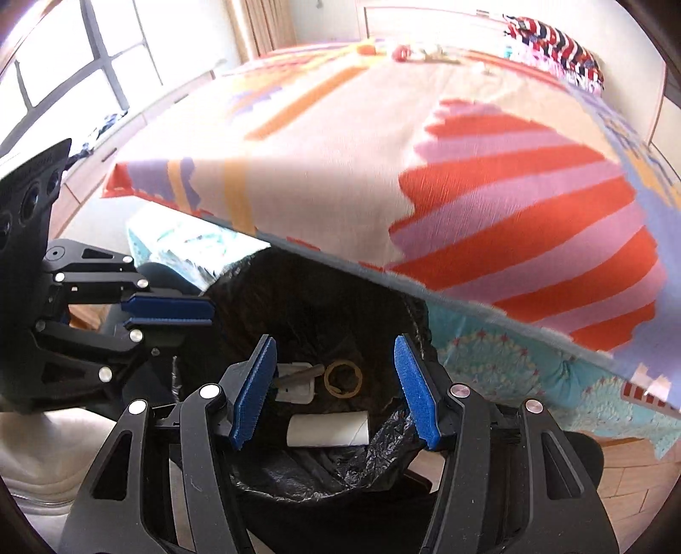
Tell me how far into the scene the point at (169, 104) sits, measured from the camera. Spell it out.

one hundred two centimetres

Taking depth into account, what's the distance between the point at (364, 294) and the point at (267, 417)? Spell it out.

twenty-one centimetres

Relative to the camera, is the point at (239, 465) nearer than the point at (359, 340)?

yes

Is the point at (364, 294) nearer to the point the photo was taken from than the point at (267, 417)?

yes

